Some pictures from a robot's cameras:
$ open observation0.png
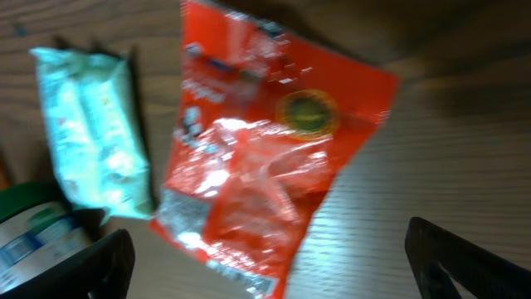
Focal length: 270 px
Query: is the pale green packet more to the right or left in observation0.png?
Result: Left.
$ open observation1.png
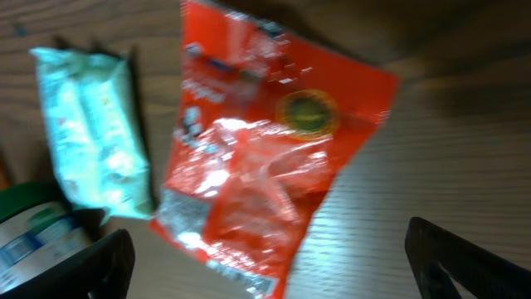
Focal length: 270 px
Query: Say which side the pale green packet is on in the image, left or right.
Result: Left.
